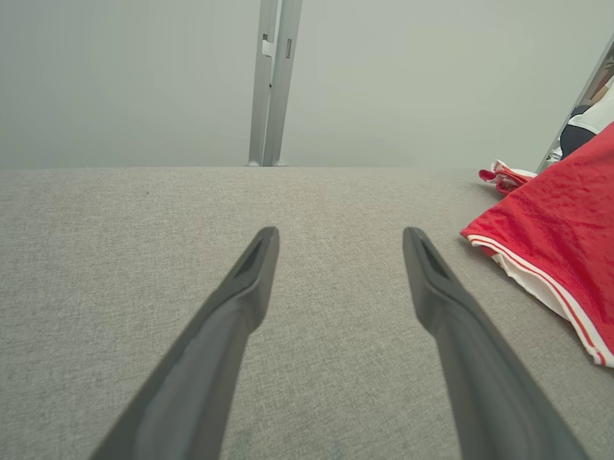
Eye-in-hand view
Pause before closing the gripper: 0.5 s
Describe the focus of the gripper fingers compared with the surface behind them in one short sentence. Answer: The gripper fingers are blurry, while the surface behind them is sharper.
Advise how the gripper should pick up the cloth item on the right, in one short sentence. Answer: Pinch a raised fold or an edge of the cloth gently and lift it slowly so it doesn't slip.
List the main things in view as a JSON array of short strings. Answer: ["red cloth with white trim", "grey fabric-like surface", "metal post", "pale wall panel", "two gripper fingers"]
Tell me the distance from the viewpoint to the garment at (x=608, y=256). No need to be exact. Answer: Approximately 253 mm.
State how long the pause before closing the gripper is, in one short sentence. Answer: The pause before closing the gripper is 0.5 s.
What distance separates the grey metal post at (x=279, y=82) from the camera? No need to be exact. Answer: Approximately 640 mm.
